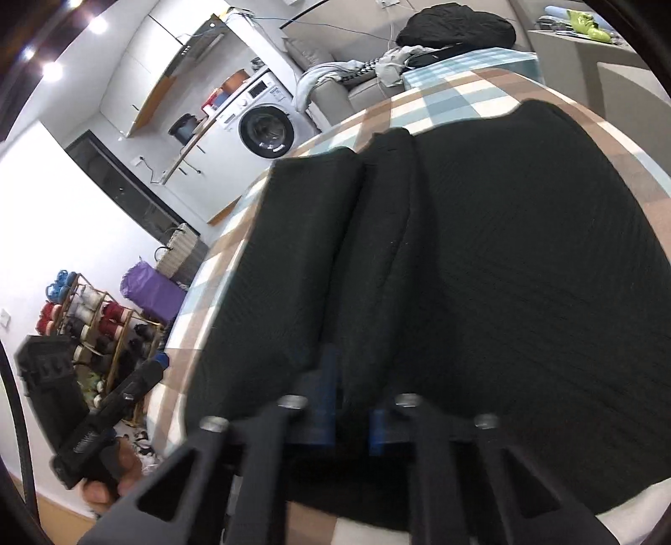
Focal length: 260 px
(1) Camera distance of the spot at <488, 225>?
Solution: 15.1 cm
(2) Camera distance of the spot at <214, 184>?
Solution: 242.4 cm
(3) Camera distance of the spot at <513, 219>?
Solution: 14.2 cm
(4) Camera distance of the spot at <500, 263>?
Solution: 13.5 cm
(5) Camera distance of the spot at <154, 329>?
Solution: 138.0 cm
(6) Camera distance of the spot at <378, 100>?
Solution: 141.0 cm
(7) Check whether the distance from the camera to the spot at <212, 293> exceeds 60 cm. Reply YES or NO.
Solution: NO
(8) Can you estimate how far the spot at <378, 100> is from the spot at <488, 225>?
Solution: 179.7 cm
